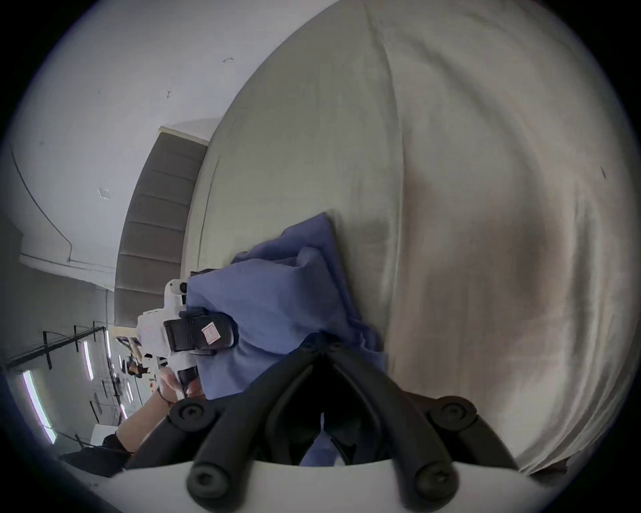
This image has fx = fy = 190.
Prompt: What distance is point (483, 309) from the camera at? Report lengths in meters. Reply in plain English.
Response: From the viewpoint of this photo, point (483, 309) is 0.063m away.

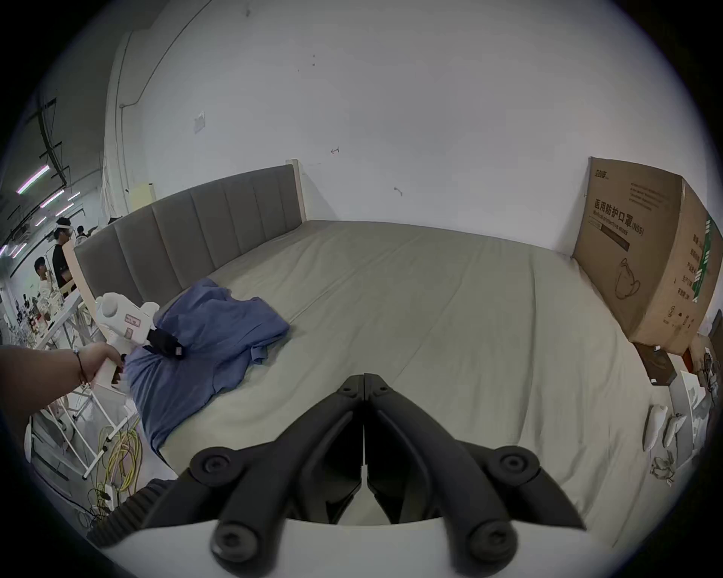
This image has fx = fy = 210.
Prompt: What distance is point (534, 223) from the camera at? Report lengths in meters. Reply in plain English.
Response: From the viewpoint of this photo, point (534, 223) is 0.740m away.

